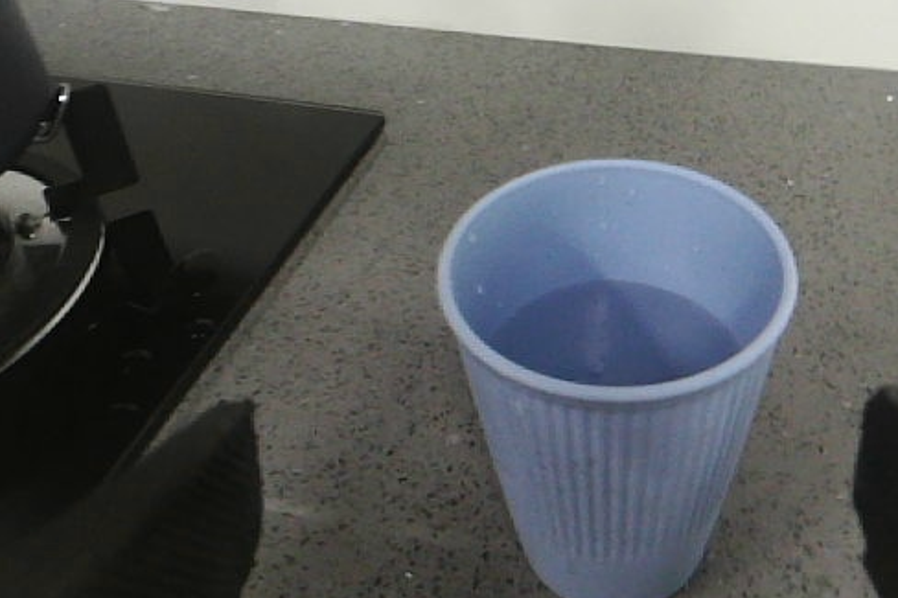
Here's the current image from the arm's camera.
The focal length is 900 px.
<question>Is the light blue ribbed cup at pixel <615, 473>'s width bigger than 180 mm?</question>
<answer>nope</answer>
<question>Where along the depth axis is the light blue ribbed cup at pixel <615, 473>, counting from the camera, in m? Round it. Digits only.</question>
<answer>0.19</answer>
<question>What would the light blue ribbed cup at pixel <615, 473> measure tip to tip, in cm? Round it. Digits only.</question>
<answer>11</answer>
